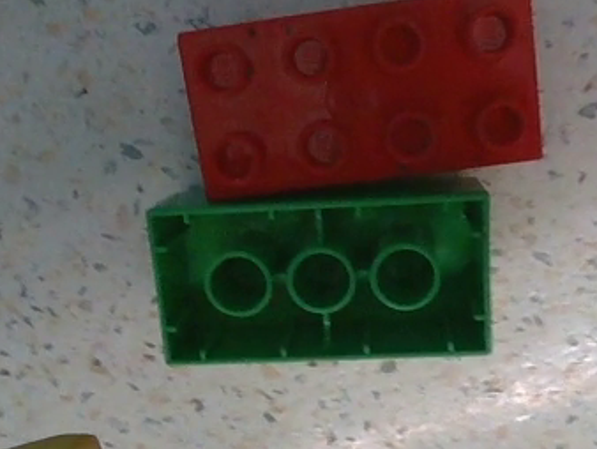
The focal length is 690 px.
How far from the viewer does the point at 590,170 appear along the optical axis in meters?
0.140

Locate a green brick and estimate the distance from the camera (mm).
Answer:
(320, 278), 134 mm

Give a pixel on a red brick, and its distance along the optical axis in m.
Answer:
[362, 91], 0.123 m

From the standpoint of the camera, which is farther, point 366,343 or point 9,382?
point 9,382

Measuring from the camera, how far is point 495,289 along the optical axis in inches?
5.85

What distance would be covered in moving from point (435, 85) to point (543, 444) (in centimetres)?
8.9

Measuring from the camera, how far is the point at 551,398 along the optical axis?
0.153 metres

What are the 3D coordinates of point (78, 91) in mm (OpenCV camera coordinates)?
(-47, -29, 151)

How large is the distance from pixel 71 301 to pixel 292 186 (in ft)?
0.215

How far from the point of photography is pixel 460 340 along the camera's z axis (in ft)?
0.431

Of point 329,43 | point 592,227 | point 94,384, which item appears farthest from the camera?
point 94,384

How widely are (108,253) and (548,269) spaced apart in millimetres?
98

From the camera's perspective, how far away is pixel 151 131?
0.494 ft

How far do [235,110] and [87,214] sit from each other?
0.050 metres

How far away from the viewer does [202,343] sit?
0.453ft

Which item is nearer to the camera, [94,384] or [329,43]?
[329,43]

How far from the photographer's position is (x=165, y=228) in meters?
0.133

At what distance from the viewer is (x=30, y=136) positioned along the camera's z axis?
155 mm

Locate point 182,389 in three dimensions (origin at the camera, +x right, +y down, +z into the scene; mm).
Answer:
(-27, 39, 164)
